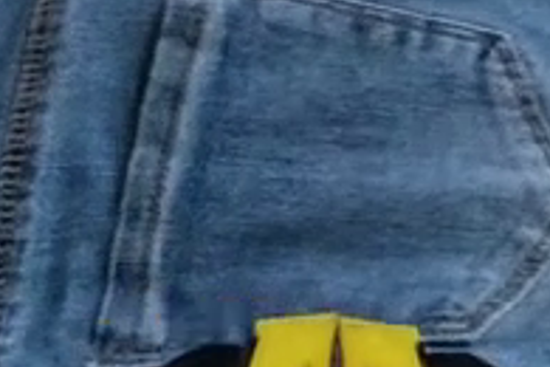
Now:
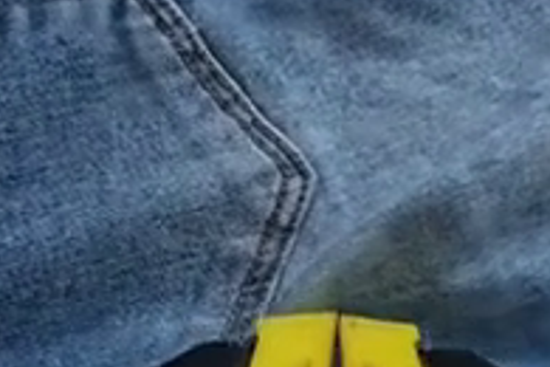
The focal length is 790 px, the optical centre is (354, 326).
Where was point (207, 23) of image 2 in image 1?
[539, 82]
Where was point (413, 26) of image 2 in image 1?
out of view
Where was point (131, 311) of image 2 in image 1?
[439, 254]
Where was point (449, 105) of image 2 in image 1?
out of view
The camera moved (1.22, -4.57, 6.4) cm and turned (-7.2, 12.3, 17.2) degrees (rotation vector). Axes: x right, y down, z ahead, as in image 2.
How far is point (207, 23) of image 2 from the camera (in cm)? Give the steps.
Same point in image 1: (539, 82)
Lens distortion: too large to triangulate
Depth ≈ 17.7 cm
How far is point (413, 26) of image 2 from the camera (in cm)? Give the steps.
Same point in image 1: out of view, so can't triangulate
Depth ≈ 19.1 cm
